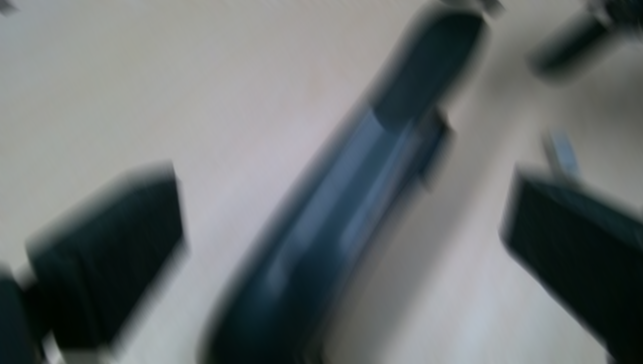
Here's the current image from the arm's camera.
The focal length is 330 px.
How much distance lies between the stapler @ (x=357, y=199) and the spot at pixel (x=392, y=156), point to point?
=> 2.4 centimeters
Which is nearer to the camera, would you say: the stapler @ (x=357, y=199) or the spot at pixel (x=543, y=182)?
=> the spot at pixel (x=543, y=182)
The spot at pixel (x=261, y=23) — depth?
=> 33.0 centimeters
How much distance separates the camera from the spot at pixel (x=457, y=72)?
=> 15.5 centimeters
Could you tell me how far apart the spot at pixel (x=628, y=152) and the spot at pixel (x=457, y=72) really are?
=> 19.5 centimeters
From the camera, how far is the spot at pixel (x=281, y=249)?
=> 12.5 centimeters
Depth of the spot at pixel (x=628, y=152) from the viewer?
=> 24.8 centimeters
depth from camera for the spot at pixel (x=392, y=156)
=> 13.8 centimeters
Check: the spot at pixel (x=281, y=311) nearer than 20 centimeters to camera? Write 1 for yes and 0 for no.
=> 1
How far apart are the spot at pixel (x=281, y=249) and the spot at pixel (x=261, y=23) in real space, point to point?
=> 28.0 centimeters
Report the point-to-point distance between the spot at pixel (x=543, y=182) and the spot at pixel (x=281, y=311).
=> 9.1 centimeters
